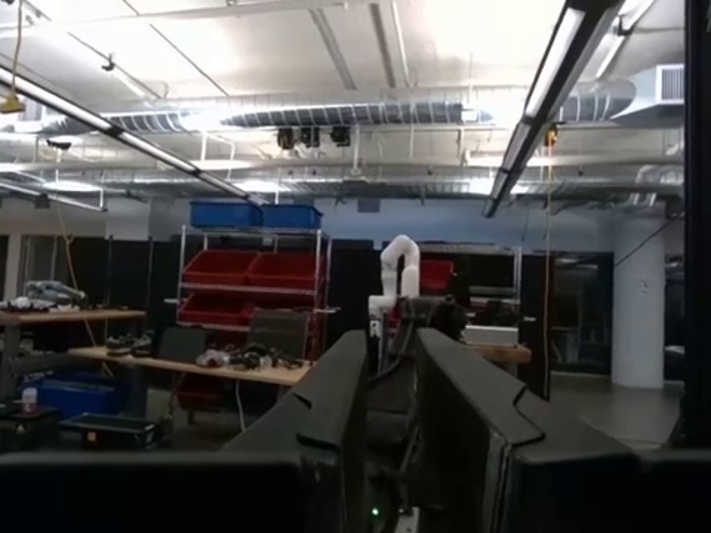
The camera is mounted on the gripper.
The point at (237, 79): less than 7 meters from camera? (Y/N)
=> Y
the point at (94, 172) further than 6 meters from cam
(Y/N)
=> N
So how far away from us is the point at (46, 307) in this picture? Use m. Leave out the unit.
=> 3.37
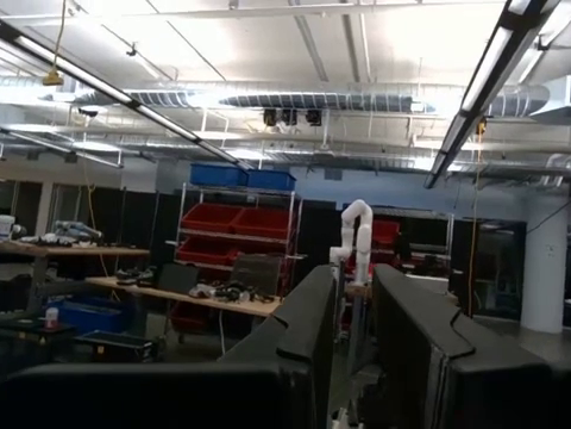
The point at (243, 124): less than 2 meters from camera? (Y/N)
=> N
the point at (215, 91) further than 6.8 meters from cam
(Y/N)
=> N
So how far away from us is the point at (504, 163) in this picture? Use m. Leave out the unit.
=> 4.42
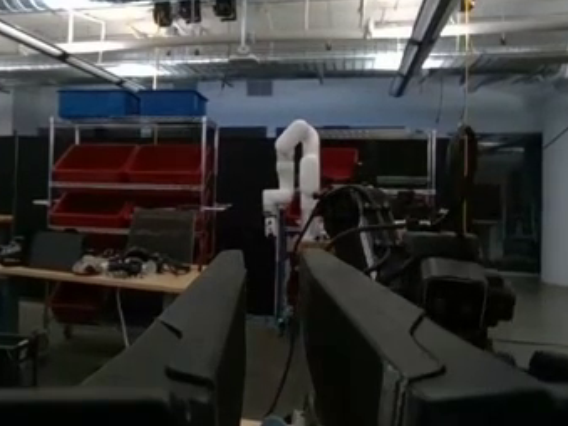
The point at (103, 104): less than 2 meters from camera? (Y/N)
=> N
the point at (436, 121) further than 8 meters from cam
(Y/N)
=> N
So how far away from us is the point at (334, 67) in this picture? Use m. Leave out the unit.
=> 4.89
